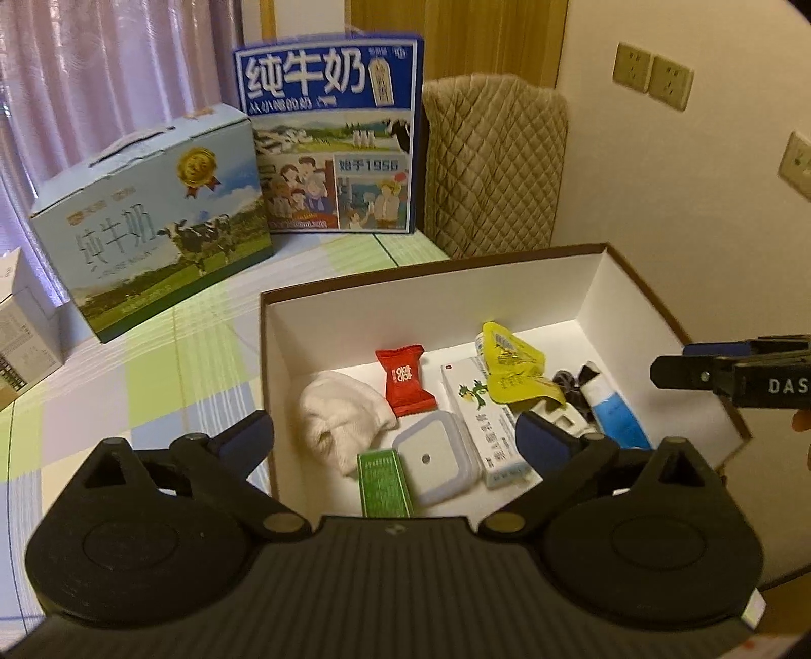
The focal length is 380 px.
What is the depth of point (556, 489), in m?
0.069
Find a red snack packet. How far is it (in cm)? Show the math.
Location: (406, 397)
Endpoints: (399, 349), (414, 412)
Apparent size = √((414 - 399)² + (412 - 349)²) = 65 px
True size ≈ 6.3 cm
Depth = focal length · true size / apparent size = 380 · 6.3 / 65 = 36.8 cm
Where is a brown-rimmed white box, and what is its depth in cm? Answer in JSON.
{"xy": [578, 303], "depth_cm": 40.6}
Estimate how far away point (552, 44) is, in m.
0.592
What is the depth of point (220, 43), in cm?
85.9
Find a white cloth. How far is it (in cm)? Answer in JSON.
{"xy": [342, 415], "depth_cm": 28.1}
